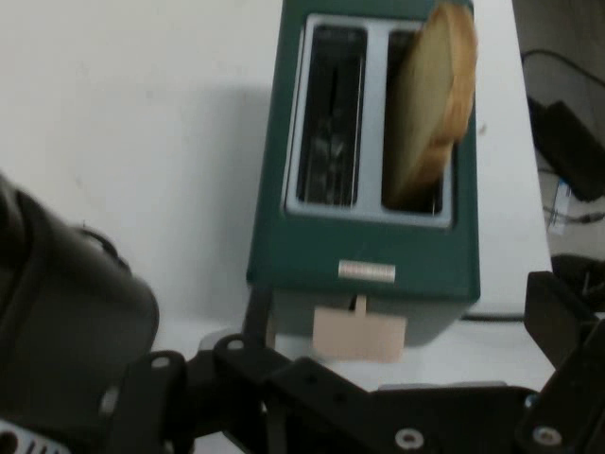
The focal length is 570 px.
front-most of the toast seen at (436, 104), the spot at (509, 267)	the toast seen at (436, 104)
depth to the lever seen at (359, 333)	0.323 m
distance camera to the coffee machine seen at (57, 313)	0.300 m
distance to the spot at (519, 165) minus distance to the spot at (417, 162)	0.204 m
